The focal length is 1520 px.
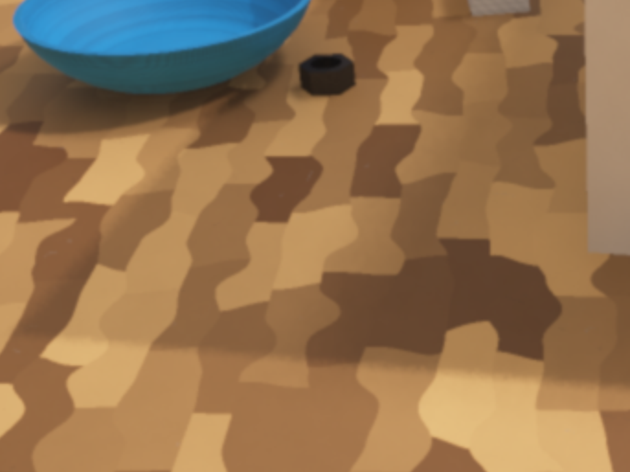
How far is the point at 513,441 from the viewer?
38.7cm

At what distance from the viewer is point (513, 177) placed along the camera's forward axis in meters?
0.521

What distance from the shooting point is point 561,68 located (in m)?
0.602

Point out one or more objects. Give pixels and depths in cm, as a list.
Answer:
- nut (327, 74): 59.5 cm
- bowl (166, 19): 67.3 cm

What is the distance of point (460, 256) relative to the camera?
476 millimetres
